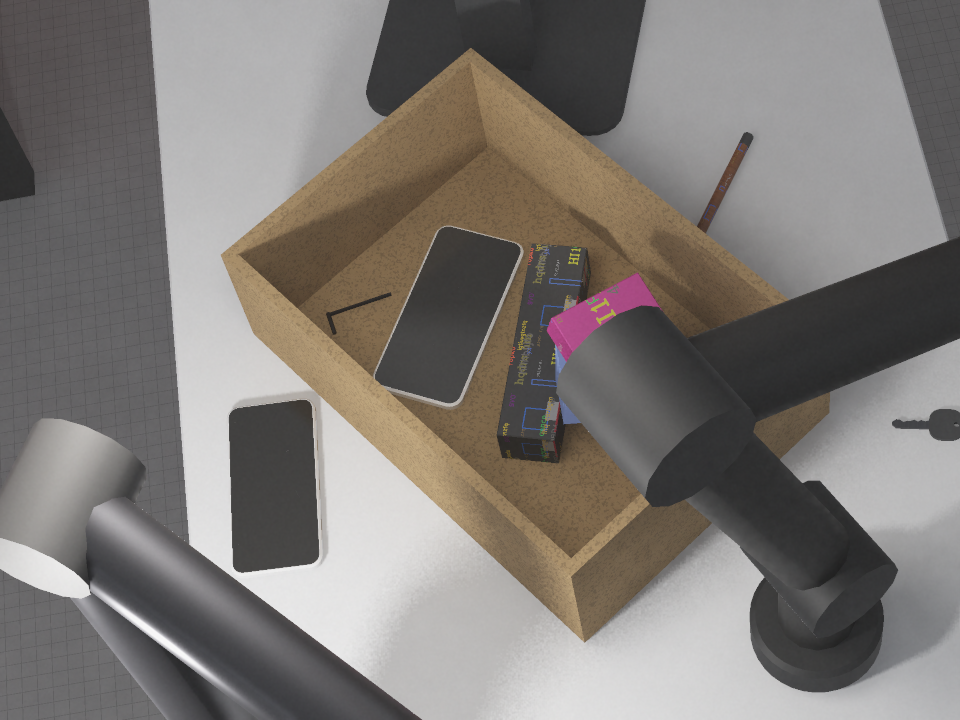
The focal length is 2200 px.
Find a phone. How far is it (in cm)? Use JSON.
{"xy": [449, 317], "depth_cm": 173.3}
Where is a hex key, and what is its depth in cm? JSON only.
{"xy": [352, 307], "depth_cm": 175.5}
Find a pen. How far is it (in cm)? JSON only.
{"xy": [725, 181], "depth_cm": 176.7}
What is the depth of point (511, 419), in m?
1.647
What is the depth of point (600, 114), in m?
1.813
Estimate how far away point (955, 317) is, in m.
1.234
